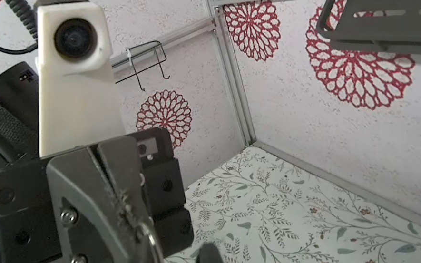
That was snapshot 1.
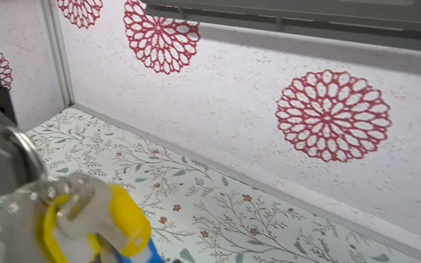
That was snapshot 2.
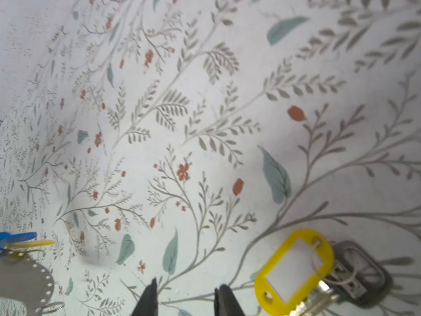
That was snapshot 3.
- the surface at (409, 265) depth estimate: 3.8 inches.
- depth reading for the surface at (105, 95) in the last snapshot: 10.1 inches.
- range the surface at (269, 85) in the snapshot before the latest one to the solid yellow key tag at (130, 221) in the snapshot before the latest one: 19.6 inches.
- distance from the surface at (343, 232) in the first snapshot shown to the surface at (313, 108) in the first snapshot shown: 9.7 inches.
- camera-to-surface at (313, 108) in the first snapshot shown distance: 30.0 inches.
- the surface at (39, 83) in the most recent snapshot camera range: 16.5 inches.
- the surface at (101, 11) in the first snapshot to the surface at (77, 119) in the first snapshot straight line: 2.3 inches.
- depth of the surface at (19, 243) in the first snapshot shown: 6.3 inches.
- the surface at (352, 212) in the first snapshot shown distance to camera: 26.9 inches.
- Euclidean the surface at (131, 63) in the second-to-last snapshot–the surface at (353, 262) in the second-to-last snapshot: 22.9 inches.
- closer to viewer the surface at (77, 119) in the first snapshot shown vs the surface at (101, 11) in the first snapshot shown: The surface at (101, 11) in the first snapshot shown.
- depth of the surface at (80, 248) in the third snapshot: 9.9 inches.
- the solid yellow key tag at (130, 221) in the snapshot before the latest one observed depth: 4.7 inches.
